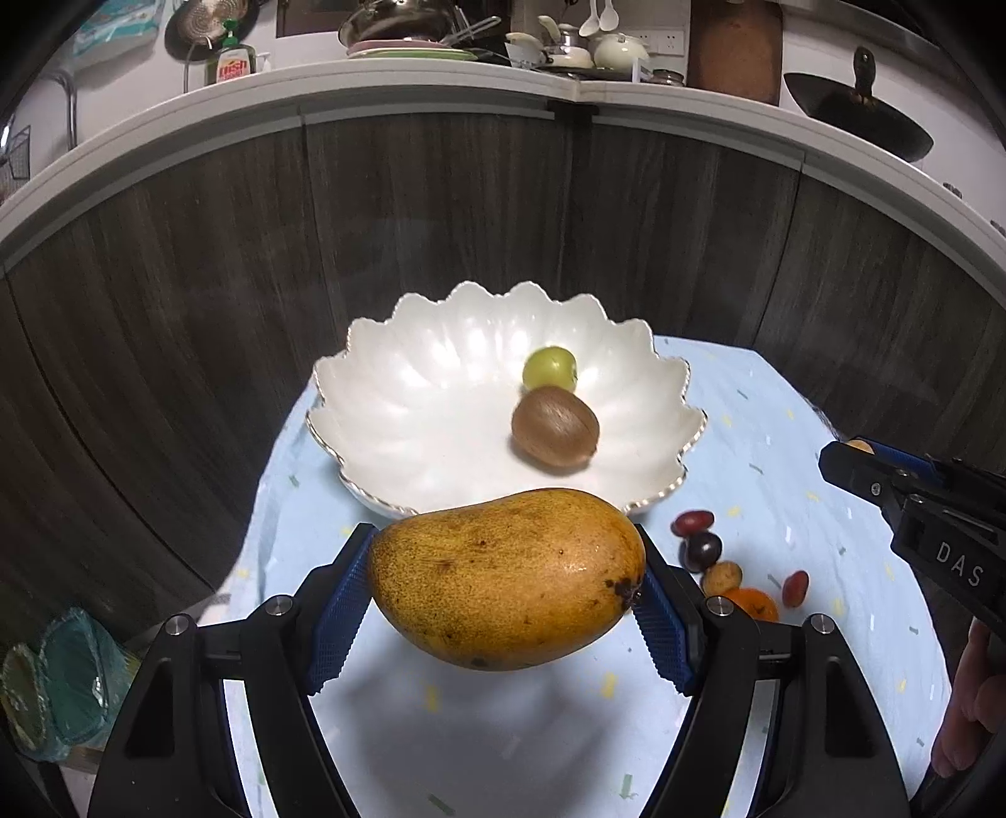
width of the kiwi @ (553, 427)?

62 millimeters

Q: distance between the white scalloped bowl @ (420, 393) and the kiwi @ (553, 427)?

137 millimeters

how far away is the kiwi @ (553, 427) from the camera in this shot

255 millimeters

